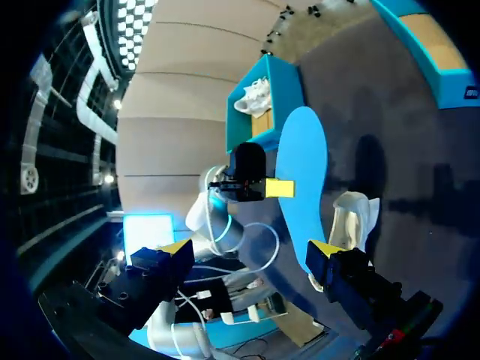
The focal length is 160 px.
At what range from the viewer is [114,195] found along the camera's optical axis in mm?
3799

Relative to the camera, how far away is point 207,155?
6.023 feet

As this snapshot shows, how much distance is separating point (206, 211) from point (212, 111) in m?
1.70

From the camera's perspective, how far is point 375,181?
280 mm

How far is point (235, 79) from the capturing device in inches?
76.48

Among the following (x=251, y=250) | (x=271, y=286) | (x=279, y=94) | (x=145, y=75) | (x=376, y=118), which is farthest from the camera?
(x=145, y=75)

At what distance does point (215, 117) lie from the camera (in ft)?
5.67

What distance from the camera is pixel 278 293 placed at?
5.809ft

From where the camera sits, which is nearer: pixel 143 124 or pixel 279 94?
pixel 279 94

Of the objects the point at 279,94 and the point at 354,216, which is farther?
the point at 279,94

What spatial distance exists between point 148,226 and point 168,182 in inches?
23.37

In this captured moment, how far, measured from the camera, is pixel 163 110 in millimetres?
1446

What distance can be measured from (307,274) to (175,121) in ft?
5.95

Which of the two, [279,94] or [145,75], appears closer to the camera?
[279,94]

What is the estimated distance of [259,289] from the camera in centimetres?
127.8

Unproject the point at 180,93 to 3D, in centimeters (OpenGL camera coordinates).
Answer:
(-86.4, 112.4, -156.9)

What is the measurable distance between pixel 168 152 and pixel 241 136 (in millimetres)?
1248

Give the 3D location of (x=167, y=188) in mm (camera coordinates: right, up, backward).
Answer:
(-1001, -48, -1723)

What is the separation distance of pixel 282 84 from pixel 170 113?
60.48 inches

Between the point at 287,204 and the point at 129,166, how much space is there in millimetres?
1901

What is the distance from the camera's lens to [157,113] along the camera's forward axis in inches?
55.46

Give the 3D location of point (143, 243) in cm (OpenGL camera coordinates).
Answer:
(-122.3, -67.1, -141.4)

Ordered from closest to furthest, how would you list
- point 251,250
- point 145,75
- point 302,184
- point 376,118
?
point 302,184 < point 376,118 < point 251,250 < point 145,75
